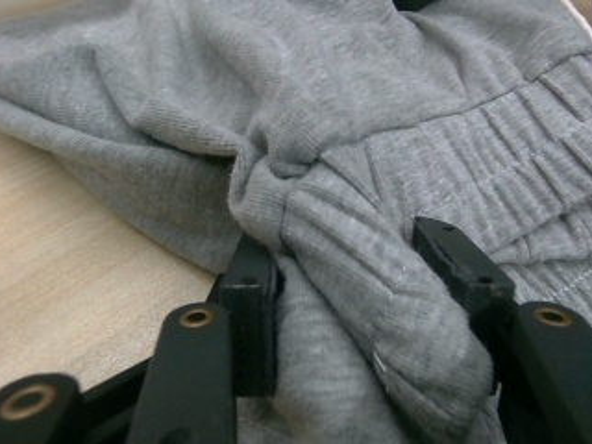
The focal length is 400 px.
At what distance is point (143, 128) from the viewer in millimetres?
99

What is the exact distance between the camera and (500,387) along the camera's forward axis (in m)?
0.068

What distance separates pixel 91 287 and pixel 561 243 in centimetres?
12.0

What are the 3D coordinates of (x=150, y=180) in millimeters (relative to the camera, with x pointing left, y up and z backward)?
(34, 10, -96)

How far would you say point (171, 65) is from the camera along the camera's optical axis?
10.9 centimetres

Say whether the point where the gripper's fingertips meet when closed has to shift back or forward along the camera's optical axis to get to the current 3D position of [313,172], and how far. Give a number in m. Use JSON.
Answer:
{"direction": "back", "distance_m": 0.022}

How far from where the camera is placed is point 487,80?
118mm

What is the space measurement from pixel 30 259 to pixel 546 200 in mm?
133

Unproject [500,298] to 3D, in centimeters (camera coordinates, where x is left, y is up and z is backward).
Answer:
(-3.5, -1.3, -6.7)

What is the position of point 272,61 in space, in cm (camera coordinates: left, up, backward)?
(0.6, 4.1, -10.3)

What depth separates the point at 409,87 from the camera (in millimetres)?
113

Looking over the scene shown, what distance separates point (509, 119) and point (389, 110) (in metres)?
0.036

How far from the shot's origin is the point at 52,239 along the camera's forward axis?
113mm

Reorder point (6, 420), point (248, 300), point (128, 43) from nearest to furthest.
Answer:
1. point (6, 420)
2. point (248, 300)
3. point (128, 43)

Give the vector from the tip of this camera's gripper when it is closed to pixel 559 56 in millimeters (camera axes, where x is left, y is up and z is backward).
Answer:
(-67, 60, -8)

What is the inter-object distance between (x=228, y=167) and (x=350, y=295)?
0.043 m

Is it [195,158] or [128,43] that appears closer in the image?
[195,158]

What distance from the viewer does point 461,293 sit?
0.069 m

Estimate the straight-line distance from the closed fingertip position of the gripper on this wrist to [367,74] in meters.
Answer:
0.050

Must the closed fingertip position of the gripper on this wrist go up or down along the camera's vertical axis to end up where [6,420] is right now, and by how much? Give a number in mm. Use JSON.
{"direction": "down", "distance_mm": 17}

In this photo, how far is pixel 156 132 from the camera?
3.83 inches

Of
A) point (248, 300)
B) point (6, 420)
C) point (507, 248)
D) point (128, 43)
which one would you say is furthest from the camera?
point (128, 43)

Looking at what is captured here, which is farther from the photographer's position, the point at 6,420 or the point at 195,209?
the point at 195,209

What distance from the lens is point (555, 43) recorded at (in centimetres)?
12.4

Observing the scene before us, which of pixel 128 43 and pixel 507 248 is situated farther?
pixel 128 43

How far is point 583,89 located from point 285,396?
12.2cm

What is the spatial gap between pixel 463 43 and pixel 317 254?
93 millimetres
